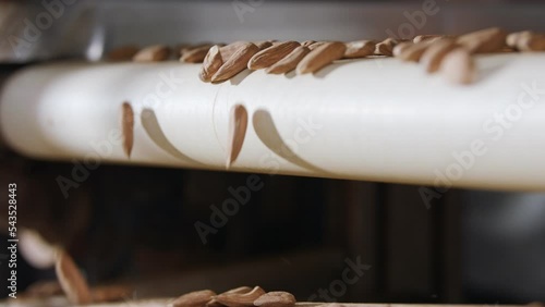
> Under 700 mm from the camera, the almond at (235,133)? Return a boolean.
True
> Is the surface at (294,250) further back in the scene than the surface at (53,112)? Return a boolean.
True
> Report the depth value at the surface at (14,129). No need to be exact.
~536 mm
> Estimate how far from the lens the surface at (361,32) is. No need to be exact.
~576 mm
